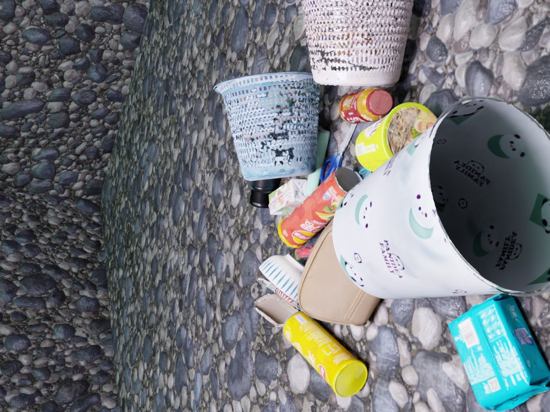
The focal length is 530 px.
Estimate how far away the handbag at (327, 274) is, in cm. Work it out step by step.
Opposite edges: (317, 239), (367, 321)
Physical span across the view ≈ 16.8 cm
Span in pixels = √((367 − 317)² + (321 − 239)²) = 96 px
Depth = focal length × physical span ÷ span in pixels = 530 × 16.8 ÷ 96 = 92.8 cm
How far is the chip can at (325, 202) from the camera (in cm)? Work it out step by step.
Opposite edges: (283, 242), (357, 172)
Physical span across the view ≈ 20.2 cm
Span in pixels = √((357 − 283)² + (242 − 172)²) = 102 px
Depth = focal length × physical span ÷ span in pixels = 530 × 20.2 ÷ 102 = 105.0 cm
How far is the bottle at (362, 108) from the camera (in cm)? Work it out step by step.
Opposite edges: (338, 108), (393, 102)
Physical span across the view ≈ 9.6 cm
Span in pixels = √((393 − 338)² + (108 − 102)²) = 55 px
Depth = focal length × physical span ÷ span in pixels = 530 × 9.6 ÷ 55 = 92.5 cm
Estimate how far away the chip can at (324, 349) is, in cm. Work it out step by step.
Opposite edges: (292, 315), (360, 390)
Physical span across the view ≈ 19.5 cm
Span in pixels = √((360 − 292)² + (390 − 315)²) = 101 px
Depth = focal length × physical span ÷ span in pixels = 530 × 19.5 ÷ 101 = 102.3 cm
